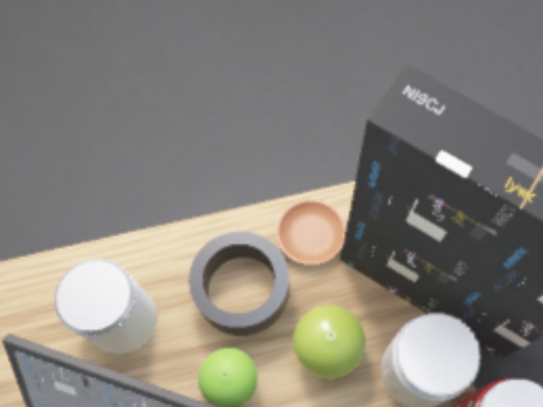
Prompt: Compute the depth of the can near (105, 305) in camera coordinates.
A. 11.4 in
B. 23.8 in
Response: B. 23.8 in

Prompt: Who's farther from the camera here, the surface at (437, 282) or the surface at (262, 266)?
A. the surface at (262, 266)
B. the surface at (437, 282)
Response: A. the surface at (262, 266)

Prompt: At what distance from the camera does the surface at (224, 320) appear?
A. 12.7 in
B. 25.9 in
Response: B. 25.9 in

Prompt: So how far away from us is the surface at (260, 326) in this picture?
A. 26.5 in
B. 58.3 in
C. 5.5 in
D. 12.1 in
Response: A. 26.5 in

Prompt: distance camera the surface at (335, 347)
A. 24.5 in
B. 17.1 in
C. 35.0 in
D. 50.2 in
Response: A. 24.5 in

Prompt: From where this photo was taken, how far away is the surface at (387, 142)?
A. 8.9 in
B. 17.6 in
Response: B. 17.6 in

